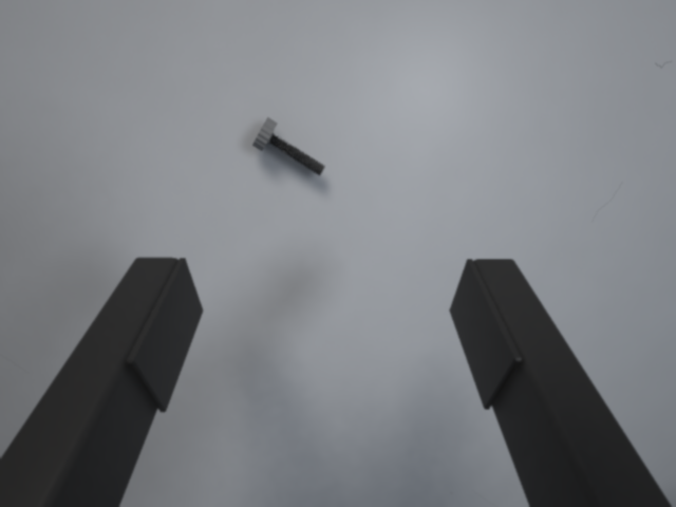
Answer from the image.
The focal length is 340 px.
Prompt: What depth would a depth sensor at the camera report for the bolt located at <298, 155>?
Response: About 5.2 inches.

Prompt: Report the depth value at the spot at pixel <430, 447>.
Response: About 8.1 inches.

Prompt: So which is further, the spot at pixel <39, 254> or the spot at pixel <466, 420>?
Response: The spot at pixel <466, 420>.

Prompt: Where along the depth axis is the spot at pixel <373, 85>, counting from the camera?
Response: About 5.3 inches.

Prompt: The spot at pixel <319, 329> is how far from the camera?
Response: About 6.5 inches.

